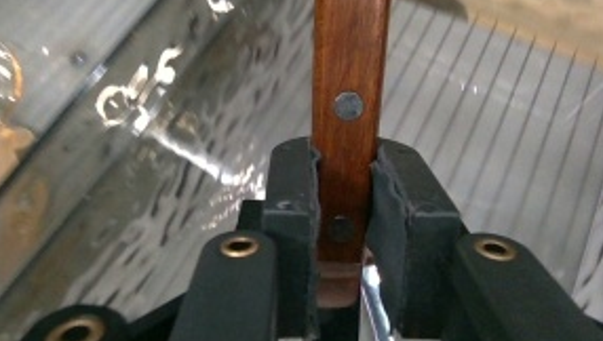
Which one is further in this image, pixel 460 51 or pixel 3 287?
pixel 460 51

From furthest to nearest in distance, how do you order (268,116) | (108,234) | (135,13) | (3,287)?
1. (135,13)
2. (268,116)
3. (108,234)
4. (3,287)

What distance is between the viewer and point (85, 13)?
241 mm

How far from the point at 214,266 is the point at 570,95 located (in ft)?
0.700

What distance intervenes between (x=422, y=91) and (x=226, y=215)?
0.110 metres

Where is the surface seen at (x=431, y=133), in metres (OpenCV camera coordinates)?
(0.060, -0.017, 0.211)

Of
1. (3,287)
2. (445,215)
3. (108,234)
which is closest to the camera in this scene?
(445,215)

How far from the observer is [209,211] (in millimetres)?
194

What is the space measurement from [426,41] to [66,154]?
6.94 inches

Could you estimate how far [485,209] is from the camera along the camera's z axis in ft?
0.647

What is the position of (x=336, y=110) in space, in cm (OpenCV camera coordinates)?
(0.6, -1.0, 7.9)

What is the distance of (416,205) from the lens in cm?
7.0

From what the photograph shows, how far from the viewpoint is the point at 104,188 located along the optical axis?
12.9 centimetres

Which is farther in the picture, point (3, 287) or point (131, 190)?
point (131, 190)

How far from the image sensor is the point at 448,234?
2.75 inches

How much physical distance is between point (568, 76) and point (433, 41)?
0.066 meters

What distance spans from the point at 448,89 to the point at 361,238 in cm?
15.4

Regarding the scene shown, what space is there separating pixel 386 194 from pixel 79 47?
0.213 metres

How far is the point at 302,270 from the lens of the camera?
0.071 metres

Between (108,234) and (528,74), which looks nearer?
(108,234)

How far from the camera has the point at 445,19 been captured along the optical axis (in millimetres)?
237

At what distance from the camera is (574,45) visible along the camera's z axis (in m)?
0.224

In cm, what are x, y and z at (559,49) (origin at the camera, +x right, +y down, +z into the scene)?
(12.9, -6.1, 22.7)
